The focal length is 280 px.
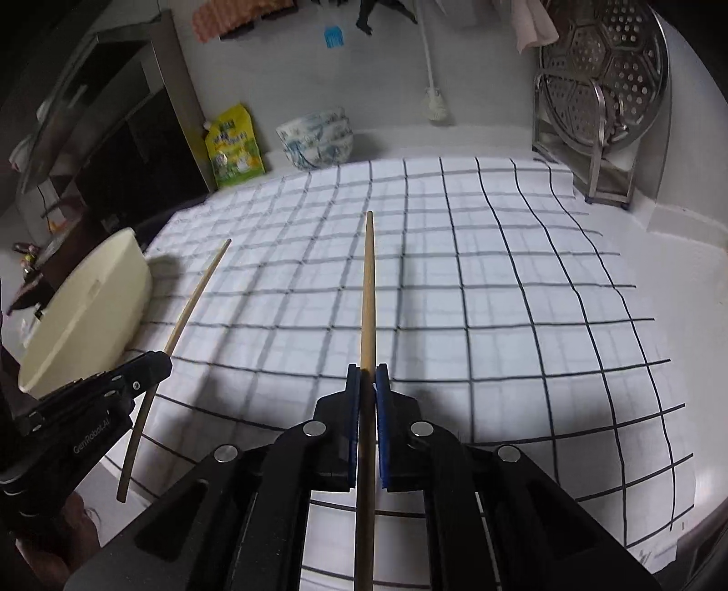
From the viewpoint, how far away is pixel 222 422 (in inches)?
6.25

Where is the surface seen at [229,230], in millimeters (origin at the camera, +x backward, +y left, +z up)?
(-347, 191, 112)

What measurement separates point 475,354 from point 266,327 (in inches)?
6.06

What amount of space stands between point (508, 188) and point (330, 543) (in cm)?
37.3

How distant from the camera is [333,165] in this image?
39.0cm

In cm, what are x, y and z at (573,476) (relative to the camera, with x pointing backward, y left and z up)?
(-9.6, -10.8, -8.6)

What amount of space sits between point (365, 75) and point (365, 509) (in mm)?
559

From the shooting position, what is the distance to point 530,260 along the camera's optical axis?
0.20 metres

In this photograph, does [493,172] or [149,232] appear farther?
[149,232]

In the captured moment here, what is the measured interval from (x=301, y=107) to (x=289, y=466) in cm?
56.8

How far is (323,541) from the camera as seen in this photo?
10.3 cm

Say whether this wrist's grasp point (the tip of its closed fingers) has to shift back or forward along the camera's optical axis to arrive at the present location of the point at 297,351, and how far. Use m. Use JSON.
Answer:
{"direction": "forward", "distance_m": 0.060}

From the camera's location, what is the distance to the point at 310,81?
1.241 feet

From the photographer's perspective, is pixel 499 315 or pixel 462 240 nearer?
pixel 499 315

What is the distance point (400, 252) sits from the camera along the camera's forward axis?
0.789 ft

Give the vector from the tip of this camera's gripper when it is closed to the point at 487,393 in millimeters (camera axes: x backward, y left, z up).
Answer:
(-14, -67, -11)

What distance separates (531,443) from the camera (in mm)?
117

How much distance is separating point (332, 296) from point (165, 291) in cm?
23.6

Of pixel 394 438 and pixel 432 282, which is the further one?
pixel 432 282

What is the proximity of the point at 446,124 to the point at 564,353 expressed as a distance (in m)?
0.45

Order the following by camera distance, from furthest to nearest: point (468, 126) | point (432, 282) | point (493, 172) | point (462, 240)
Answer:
point (468, 126) → point (493, 172) → point (462, 240) → point (432, 282)

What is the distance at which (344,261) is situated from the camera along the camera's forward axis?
0.807 ft

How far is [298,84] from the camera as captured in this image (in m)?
0.38

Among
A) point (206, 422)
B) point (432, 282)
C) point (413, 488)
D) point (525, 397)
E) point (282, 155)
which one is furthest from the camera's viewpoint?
point (282, 155)

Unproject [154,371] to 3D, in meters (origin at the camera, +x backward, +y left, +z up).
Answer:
(-0.139, 0.135, -0.039)

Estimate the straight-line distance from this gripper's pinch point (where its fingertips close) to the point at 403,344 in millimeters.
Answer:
56

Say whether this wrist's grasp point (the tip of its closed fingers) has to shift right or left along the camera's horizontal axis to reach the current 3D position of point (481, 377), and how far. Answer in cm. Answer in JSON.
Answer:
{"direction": "right", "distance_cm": 6.6}
